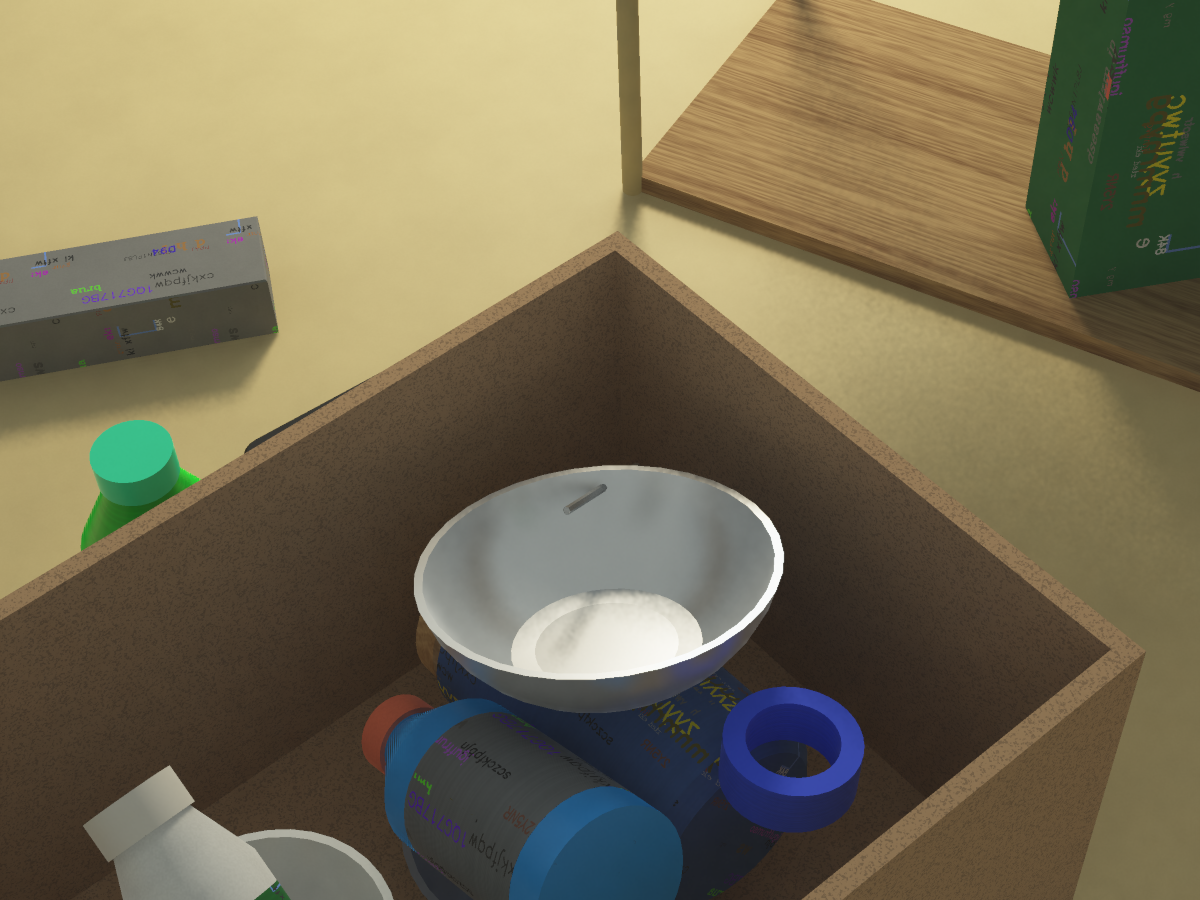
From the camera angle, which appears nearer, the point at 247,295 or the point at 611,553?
the point at 611,553

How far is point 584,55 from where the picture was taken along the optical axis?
3.646ft

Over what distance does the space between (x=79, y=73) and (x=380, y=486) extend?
47.4 cm

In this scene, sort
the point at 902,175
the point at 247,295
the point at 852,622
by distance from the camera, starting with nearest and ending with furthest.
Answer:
the point at 852,622
the point at 247,295
the point at 902,175

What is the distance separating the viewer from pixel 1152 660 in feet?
2.744

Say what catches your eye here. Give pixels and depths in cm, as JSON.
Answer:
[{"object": "bowl", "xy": [600, 586], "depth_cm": 73.8}, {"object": "bottle", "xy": [514, 807], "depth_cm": 64.7}]

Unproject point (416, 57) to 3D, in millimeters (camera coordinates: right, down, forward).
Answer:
(-102, -218, 1115)

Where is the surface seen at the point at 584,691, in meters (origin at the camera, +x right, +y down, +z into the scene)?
(-0.005, 0.077, 0.642)

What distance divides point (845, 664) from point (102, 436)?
0.975 feet

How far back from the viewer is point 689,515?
2.407 feet

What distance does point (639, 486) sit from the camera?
74.1 cm

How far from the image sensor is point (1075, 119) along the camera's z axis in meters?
0.913

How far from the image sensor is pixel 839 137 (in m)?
1.043

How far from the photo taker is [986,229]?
3.262 feet

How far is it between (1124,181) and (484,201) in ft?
1.061

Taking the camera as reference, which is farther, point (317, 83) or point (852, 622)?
point (317, 83)

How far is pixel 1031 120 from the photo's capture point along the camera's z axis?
1.047 meters

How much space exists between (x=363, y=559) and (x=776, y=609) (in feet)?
0.554
